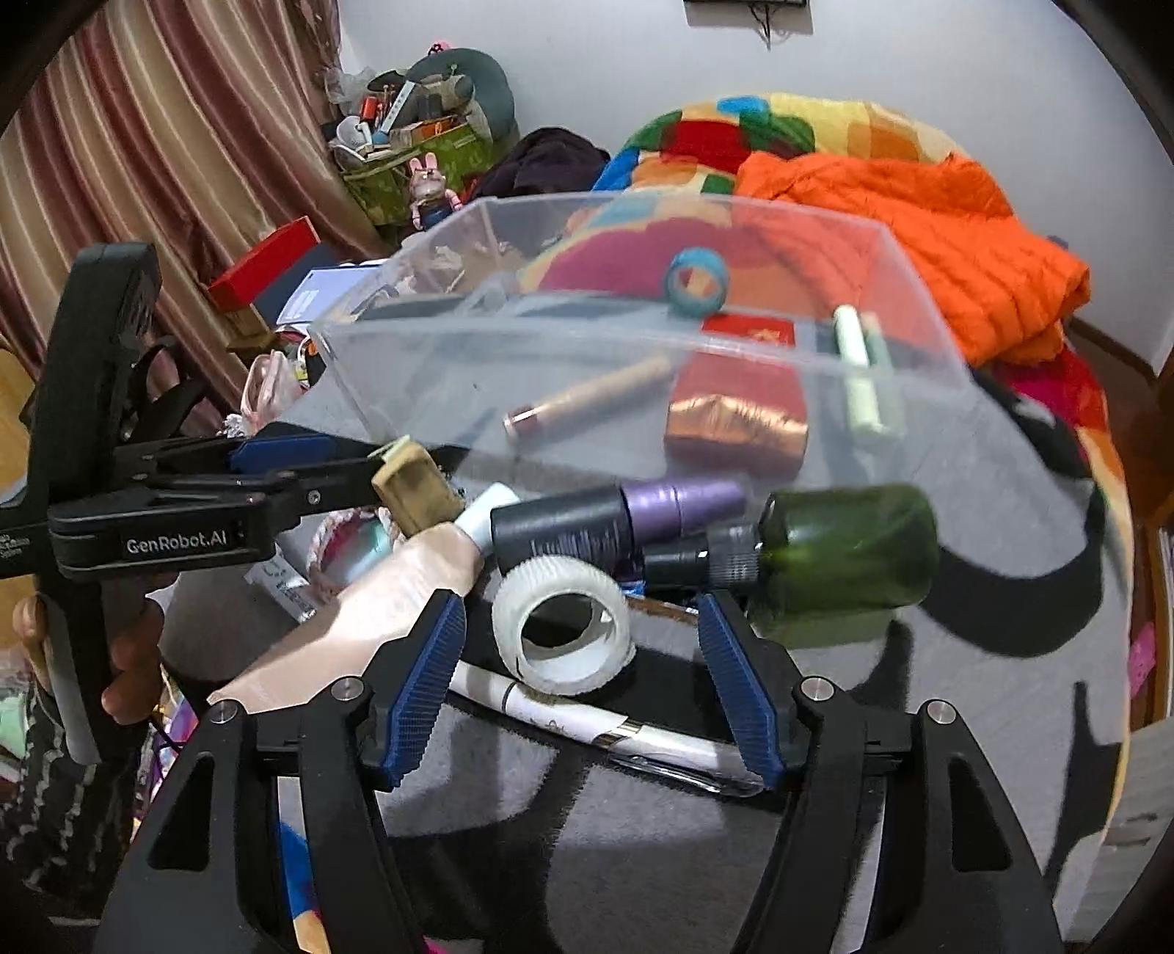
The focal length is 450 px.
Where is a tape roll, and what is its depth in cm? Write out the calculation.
Position in the image: (577, 667)
Edge pixels: (494, 635), (629, 615)
Size in the image = √((629 - 494)² + (635 - 615)²) = 136 px
Actual size ≈ 3.7 cm
Depth = focal length × actual size / size in the image = 450 × 3.7 / 136 = 12.2 cm
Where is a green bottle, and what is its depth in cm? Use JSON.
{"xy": [862, 548], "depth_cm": 10.8}
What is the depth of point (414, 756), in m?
0.07
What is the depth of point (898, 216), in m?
0.33
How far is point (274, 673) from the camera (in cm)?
12.2
